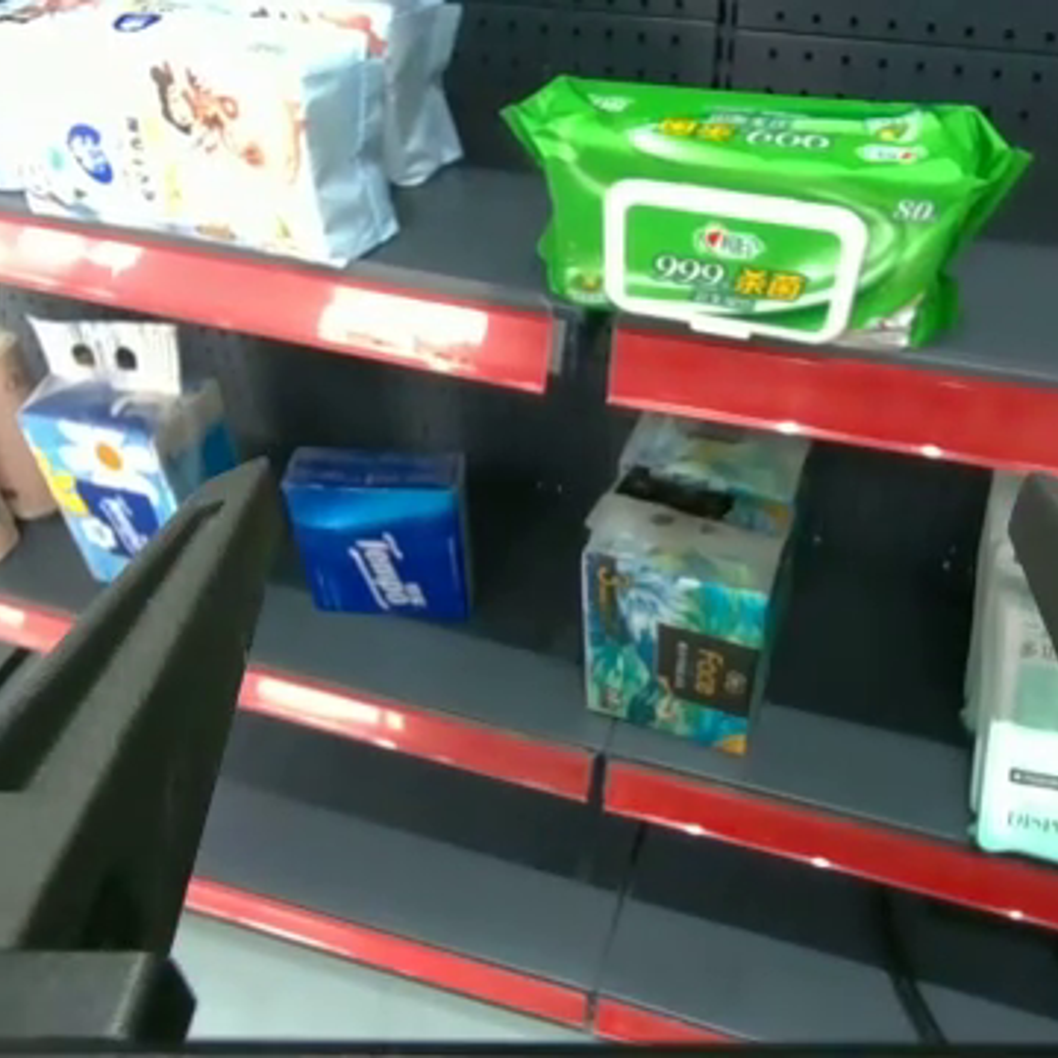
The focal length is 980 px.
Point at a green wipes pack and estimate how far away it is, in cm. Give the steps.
Position in the image: (768, 218)
Edge pixels: (553, 200), (975, 231)
Size in the image = √((975 - 553)² + (231 - 200)²) = 423 px
Physical size ≈ 18.5 cm
Depth = focal length × physical size / size in the image = 980 × 18.5 / 423 = 42.9 cm
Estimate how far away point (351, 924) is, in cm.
101.6
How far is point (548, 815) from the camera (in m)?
1.112
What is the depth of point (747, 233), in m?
0.424
